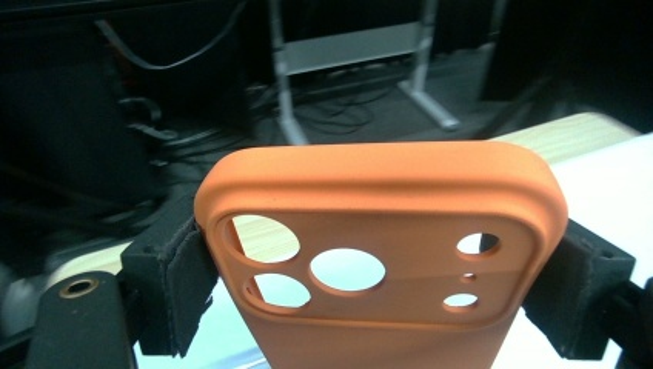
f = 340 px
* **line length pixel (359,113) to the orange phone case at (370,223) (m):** 1.789
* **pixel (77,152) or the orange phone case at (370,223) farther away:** pixel (77,152)
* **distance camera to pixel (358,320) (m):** 0.084
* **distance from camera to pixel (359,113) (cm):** 179.9
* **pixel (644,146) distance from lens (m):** 0.444
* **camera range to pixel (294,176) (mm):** 61
